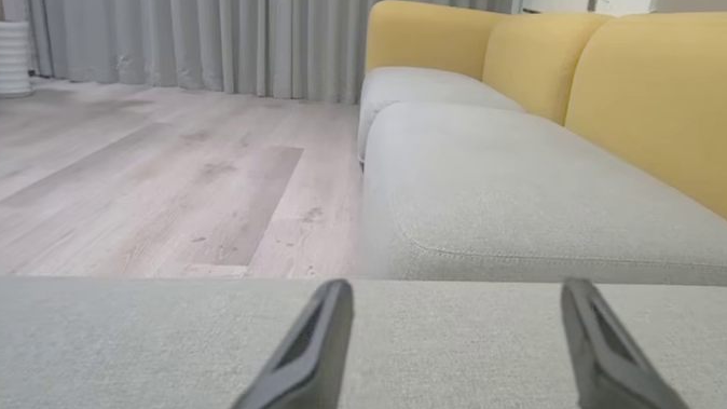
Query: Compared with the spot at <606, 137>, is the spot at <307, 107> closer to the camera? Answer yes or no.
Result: No.
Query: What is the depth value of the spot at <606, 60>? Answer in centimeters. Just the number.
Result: 134.3
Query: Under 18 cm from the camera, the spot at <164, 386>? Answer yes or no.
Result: No.
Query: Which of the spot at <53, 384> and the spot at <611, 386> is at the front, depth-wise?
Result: spot at <611, 386>
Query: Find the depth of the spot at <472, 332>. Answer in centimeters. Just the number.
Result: 33.6
